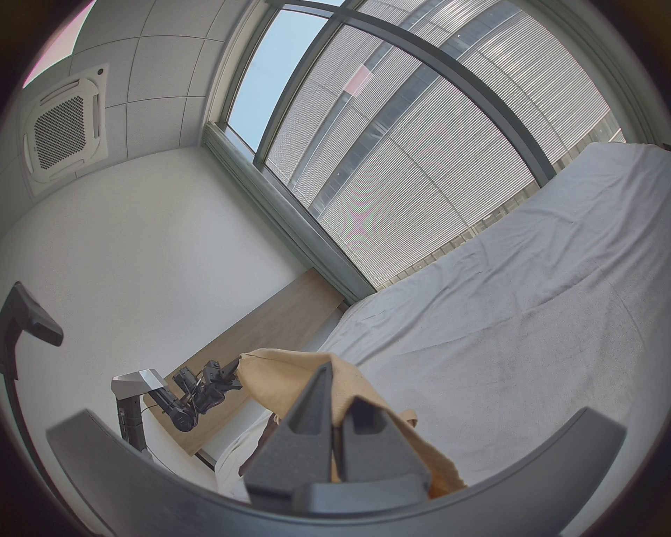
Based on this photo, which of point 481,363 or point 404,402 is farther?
point 404,402

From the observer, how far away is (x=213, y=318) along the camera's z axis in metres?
0.98

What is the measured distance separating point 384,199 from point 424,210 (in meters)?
0.28

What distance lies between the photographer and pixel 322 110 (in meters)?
1.07

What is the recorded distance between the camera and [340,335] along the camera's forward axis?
1.09m

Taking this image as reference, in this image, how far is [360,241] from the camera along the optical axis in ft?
4.56

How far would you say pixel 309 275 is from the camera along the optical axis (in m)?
1.51

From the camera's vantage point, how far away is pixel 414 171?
3.186ft

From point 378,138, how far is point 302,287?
3.895 ft

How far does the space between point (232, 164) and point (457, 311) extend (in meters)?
2.04

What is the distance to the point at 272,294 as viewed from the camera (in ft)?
4.28

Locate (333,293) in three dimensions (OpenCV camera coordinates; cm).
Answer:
(-1.0, 21.1, 152.2)

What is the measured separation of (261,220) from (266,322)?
971 millimetres

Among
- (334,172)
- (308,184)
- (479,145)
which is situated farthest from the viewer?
(308,184)

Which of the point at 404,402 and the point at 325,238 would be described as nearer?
the point at 404,402

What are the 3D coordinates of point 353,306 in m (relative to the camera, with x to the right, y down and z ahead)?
(0.148, 0.309, 1.459)

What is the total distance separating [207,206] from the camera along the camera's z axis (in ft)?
4.38

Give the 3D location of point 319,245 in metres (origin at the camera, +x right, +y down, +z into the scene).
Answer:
(-0.123, -0.178, 1.395)

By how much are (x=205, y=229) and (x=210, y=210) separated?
0.729 ft

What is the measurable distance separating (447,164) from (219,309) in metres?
1.65

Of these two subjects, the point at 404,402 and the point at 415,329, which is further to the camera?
the point at 415,329

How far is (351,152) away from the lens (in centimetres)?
112.4

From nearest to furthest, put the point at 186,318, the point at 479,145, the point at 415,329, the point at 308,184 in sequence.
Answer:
the point at 415,329 → the point at 479,145 → the point at 186,318 → the point at 308,184
